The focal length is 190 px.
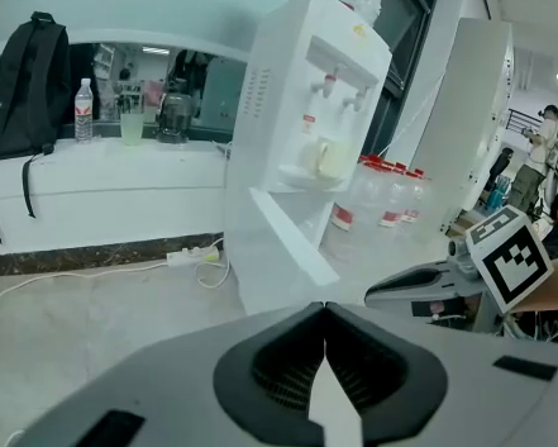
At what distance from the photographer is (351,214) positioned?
0.82 meters

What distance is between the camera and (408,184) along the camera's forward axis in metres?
0.90

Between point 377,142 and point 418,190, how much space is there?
0.66 meters

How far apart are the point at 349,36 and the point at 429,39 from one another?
156.8 cm

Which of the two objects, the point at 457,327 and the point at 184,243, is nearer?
the point at 457,327

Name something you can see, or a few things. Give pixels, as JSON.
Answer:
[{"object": "long counter", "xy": [93, 184]}, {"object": "black backpack", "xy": [20, 84]}]

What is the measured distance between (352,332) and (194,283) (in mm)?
686

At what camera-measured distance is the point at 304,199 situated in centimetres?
51.0

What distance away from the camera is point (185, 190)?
629 millimetres

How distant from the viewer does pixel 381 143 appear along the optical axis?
1396 mm

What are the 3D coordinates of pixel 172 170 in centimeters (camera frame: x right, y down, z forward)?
(-34.1, -16.0, 57.8)

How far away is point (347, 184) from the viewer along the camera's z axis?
22.07 inches

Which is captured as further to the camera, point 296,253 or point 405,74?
point 405,74

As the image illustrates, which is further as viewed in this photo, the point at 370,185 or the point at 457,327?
the point at 370,185

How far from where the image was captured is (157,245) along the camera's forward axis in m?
0.68

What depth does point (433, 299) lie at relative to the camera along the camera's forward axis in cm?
14.3

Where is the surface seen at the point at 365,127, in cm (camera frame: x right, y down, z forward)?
(23.8, -27.7, 46.8)

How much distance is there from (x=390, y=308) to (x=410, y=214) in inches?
47.10
